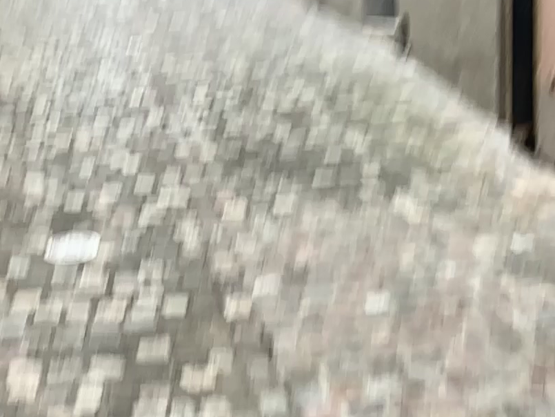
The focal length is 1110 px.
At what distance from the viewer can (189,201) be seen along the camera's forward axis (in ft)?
14.7

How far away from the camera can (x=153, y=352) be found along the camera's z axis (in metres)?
3.14

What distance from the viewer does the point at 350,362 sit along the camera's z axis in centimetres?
308

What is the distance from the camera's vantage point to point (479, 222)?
166 inches

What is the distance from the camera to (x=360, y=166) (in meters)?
4.97

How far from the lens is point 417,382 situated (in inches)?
116
